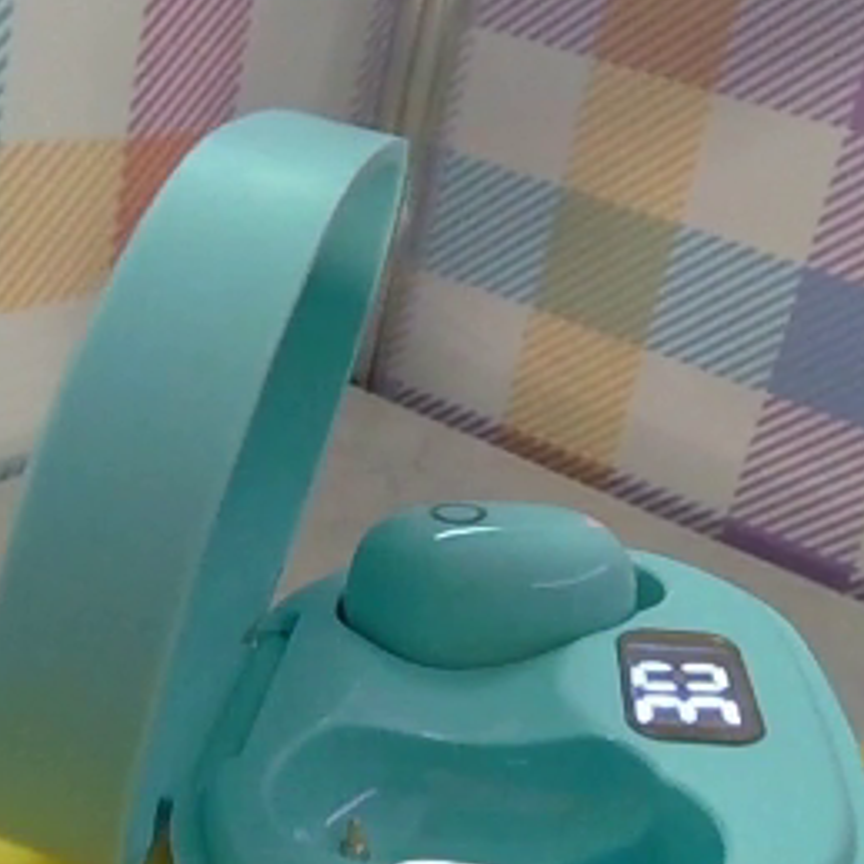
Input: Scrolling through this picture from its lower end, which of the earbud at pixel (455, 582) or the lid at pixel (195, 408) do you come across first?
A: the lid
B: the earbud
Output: B
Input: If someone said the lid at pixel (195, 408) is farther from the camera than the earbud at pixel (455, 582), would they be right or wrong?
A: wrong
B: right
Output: A
